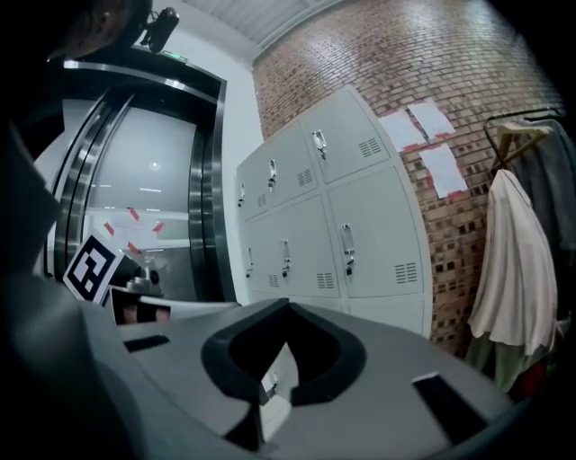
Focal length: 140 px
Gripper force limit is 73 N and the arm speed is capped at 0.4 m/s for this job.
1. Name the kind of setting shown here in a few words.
An indoor room with a brick wall
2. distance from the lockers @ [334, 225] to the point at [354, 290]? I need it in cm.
24.8 cm
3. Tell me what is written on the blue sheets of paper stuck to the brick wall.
The sheets on the brick wall are white rather than blue, and no writing can be made out on them.
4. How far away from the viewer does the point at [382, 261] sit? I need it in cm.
38.4 cm
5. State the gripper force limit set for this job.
The gripper force limit is 73 N.
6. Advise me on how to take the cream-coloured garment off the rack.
Grip it gently near the top and lift it clear of the rack so that the fabric doesn't snag.
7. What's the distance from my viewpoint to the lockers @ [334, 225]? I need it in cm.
49.1 cm
